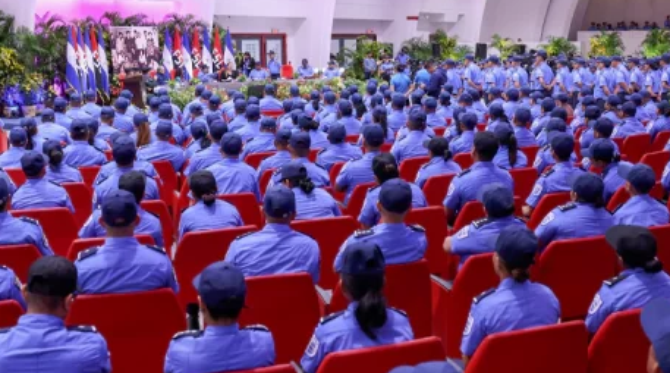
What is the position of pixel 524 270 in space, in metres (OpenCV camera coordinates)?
(0.82, 0.37, 3.66)

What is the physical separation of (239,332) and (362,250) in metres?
0.60

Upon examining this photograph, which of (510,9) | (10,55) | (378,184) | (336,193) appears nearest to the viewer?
(378,184)

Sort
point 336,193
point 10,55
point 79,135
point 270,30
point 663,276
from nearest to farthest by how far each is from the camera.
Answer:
point 663,276 < point 336,193 < point 79,135 < point 10,55 < point 270,30

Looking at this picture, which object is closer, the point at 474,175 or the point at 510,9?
the point at 474,175

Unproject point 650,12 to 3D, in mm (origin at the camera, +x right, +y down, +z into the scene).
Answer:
(14515, -7982, 39495)

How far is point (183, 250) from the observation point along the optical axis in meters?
5.15

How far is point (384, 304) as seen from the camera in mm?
3339

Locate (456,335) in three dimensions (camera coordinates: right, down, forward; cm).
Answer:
(68, 83, 471)

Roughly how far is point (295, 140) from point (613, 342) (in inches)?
177

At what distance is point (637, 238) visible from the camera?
379 centimetres

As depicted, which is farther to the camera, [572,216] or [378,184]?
[378,184]

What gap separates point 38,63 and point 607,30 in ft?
89.6

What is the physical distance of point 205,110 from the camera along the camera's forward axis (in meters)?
13.3

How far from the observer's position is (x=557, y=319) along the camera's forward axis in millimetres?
3692

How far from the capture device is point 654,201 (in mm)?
5513

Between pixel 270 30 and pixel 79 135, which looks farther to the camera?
pixel 270 30

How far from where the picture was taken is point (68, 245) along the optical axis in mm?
6048

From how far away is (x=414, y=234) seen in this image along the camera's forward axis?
4893 millimetres

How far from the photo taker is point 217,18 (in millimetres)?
25186

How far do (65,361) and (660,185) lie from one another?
6.11m

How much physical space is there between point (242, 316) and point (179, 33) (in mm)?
18908

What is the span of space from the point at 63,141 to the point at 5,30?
10596 millimetres
